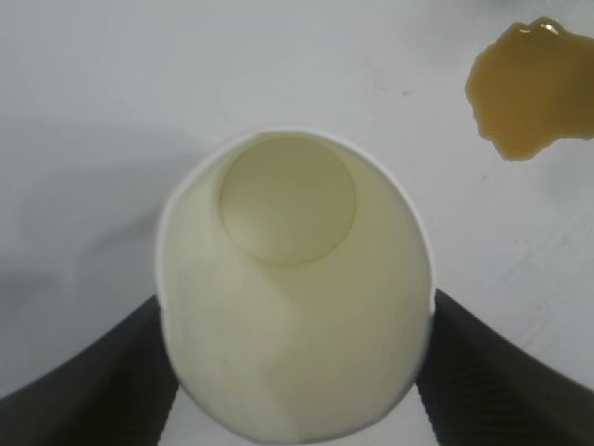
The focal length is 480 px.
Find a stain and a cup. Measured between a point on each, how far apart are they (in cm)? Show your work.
Stain: pixel (534, 88), depth ≈ 25.5 cm
Cup: pixel (292, 297), depth ≈ 16.9 cm
Gap across the image ≈ 15.8 cm
Depth gap = 25.5 − 16.9 = 8.6 cm
Straight-line distance = √(gap across the image² + depth gap²) = √(15.8² + 8.6²) = 18.0 cm
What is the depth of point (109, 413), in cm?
7.8
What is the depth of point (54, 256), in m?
0.275
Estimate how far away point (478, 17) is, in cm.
25.0
